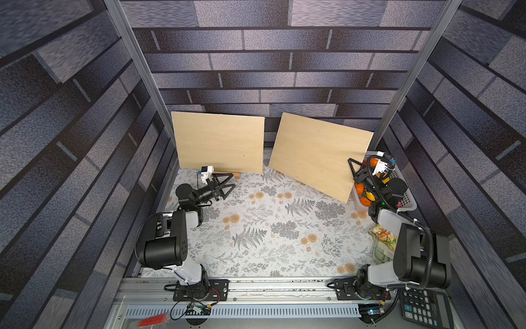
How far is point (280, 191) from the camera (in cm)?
104.8
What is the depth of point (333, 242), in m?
0.876
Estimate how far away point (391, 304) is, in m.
0.716
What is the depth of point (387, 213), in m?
0.628
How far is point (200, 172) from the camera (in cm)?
82.4
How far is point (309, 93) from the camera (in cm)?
100.4
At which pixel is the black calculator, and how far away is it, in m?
(424, 305), 0.707 m
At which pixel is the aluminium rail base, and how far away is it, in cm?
(378, 303), 73.1 cm
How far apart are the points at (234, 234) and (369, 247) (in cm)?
59.2
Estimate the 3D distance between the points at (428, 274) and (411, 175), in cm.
65.3
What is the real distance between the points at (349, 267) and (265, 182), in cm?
54.8
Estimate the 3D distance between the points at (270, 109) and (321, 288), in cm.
85.8
